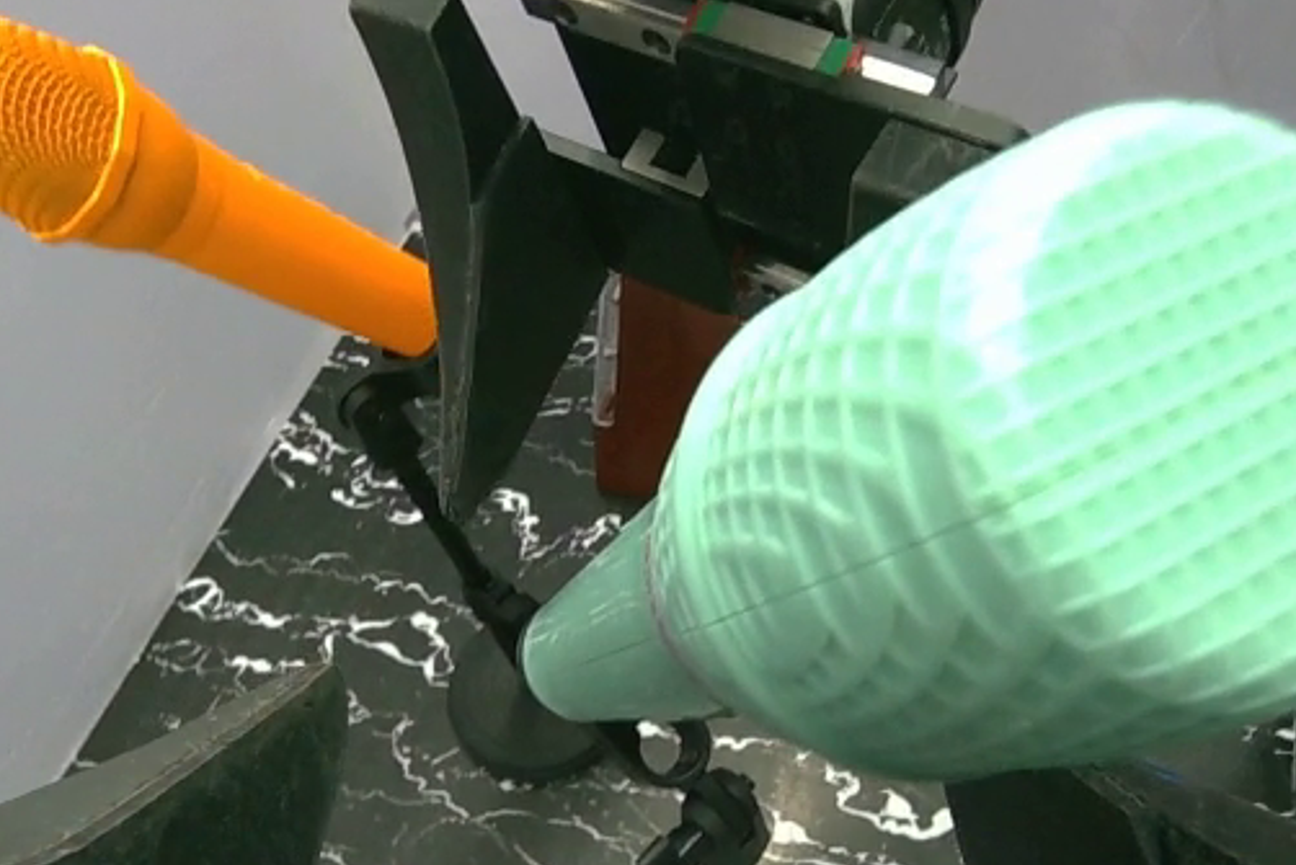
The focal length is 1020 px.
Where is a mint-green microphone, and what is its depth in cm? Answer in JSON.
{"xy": [1098, 471], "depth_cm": 5.3}
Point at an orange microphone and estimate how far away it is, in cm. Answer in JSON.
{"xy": [32, 122], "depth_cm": 23.5}
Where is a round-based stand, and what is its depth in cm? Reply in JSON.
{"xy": [507, 732], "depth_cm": 59.8}
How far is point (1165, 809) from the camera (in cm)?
9.1
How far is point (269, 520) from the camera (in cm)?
72.9
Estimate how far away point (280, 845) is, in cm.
12.5
